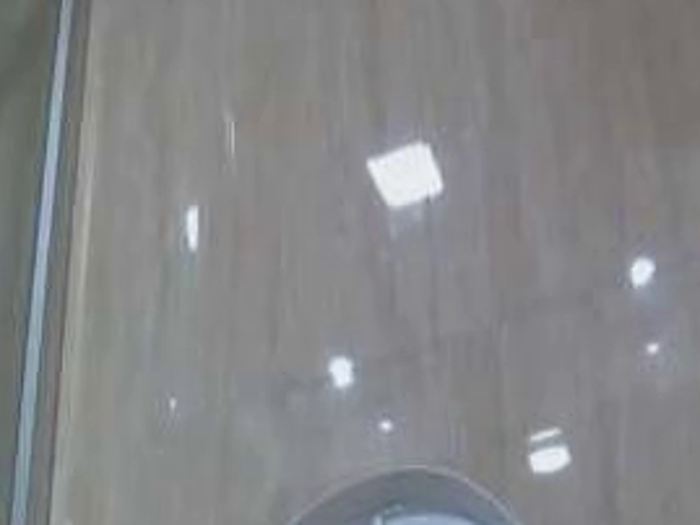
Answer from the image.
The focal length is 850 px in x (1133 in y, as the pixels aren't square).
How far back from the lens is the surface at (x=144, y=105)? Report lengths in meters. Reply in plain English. It's 1.41 m away.
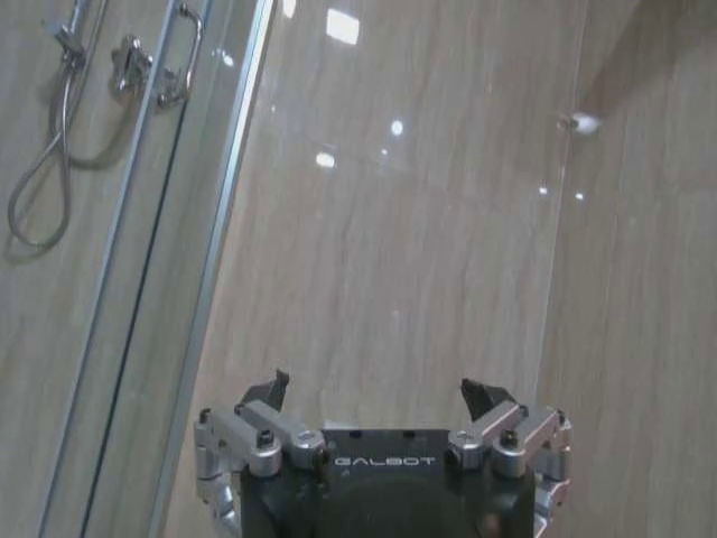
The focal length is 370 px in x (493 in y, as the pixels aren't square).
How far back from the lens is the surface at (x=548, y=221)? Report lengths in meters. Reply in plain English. It's 1.14 m away.
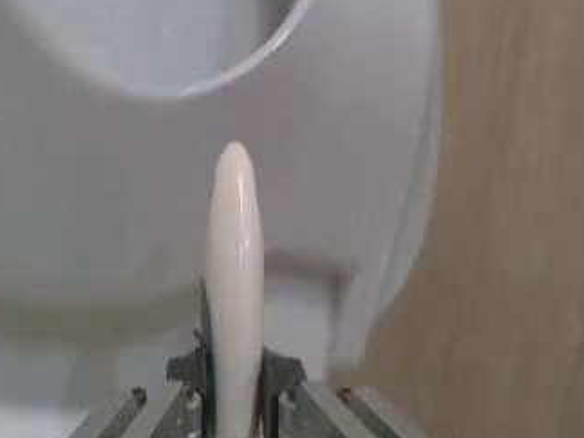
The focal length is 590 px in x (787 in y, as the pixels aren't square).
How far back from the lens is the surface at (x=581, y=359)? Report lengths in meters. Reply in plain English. It's 0.49 m away.
